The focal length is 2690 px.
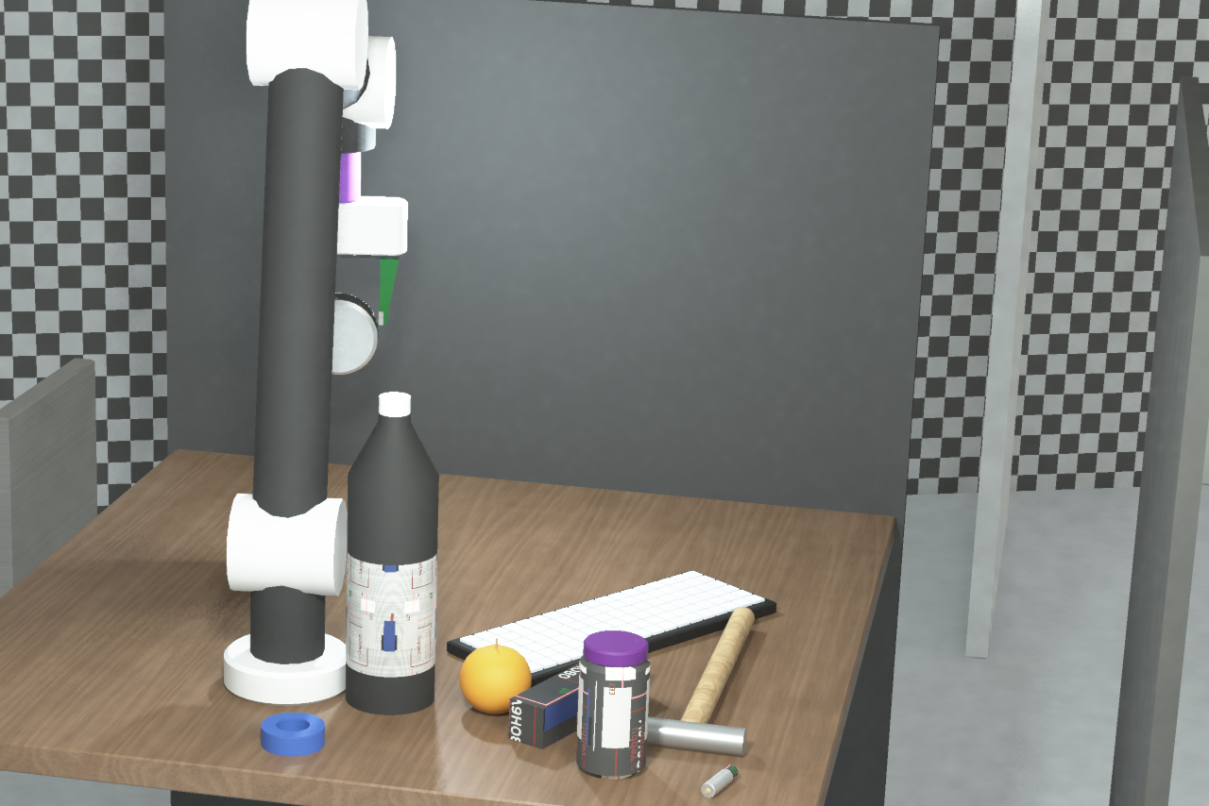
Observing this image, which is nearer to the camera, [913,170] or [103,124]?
[913,170]

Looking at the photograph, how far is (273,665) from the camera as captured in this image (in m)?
2.63

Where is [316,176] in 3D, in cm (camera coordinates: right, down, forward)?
(-27.7, -21.9, 258.7)

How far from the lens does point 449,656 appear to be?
2770 millimetres

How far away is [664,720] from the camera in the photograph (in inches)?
100.86

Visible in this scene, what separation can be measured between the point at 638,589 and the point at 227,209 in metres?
0.77

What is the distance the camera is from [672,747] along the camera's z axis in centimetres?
255.9

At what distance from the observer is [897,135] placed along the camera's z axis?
10.284 feet

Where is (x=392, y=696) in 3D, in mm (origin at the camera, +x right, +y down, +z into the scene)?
(-206, 286, 2611)

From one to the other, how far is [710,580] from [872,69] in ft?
2.08

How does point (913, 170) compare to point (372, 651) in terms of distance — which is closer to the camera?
point (372, 651)

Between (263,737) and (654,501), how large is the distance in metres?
0.87

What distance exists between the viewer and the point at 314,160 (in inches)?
101.75

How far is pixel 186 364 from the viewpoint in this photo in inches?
133.09

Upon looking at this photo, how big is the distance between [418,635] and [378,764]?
0.501 feet

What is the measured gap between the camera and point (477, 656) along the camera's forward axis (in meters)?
2.61

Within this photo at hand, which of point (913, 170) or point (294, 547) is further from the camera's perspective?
point (913, 170)
